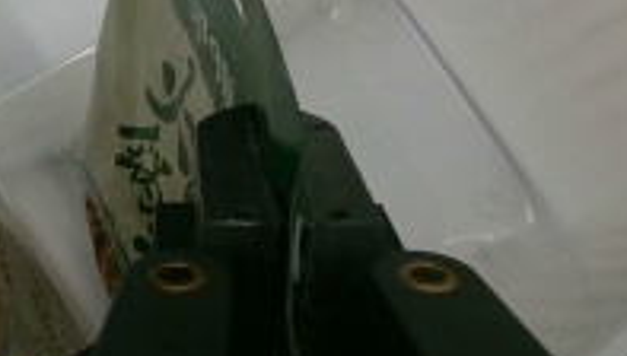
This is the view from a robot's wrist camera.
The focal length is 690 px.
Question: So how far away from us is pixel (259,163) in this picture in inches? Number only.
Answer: 3.7

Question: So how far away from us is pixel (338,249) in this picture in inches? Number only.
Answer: 3.1

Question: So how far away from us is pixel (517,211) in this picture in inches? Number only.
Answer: 11.7

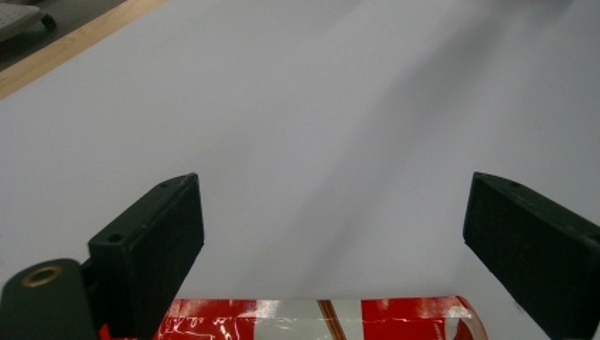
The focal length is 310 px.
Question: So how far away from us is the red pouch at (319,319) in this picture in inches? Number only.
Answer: 6.4

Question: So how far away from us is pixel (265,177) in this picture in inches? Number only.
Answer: 8.8

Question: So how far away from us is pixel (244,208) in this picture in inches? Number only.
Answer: 8.3

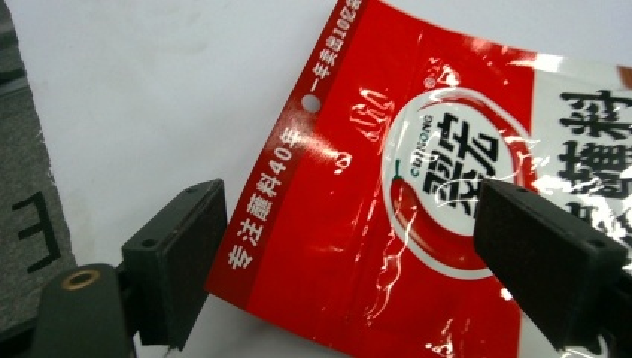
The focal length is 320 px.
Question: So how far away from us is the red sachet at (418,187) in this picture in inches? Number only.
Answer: 4.9

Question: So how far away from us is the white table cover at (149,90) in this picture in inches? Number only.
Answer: 6.1

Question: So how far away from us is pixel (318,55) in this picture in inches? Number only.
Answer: 5.4

